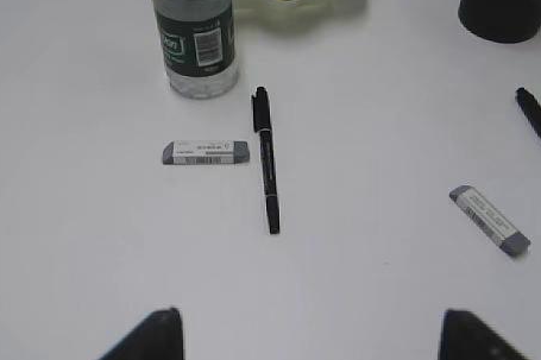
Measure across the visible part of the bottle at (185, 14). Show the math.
Physical span ≈ 5.6 cm
Endpoints: (155, 16), (232, 12)
Span in the image = sqrt((232 - 155)^2 + (16 - 12)^2) = 77 px
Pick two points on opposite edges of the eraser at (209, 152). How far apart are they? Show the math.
Physical span ≈ 6.5 cm
Endpoints: (163, 152), (249, 152)
Span in the image = 249 - 163 = 86 px
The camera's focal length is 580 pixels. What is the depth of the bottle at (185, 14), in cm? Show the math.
Depth = focal length * physical span / span in the image = 580 * 5.6 / 77 = 42.2 cm
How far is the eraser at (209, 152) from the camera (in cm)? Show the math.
Depth = focal length * physical span / span in the image = 580 * 6.5 / 86 = 43.8 cm
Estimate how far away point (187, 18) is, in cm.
42.1
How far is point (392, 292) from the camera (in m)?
0.39
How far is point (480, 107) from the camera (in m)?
0.49
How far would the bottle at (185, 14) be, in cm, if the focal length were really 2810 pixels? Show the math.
Depth = focal length * physical span / span in the image = 2810 * 5.6 / 77 = 204.4 cm
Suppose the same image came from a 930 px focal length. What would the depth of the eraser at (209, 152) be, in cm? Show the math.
Depth = focal length * physical span / span in the image = 930 * 6.5 / 86 = 70.3 cm
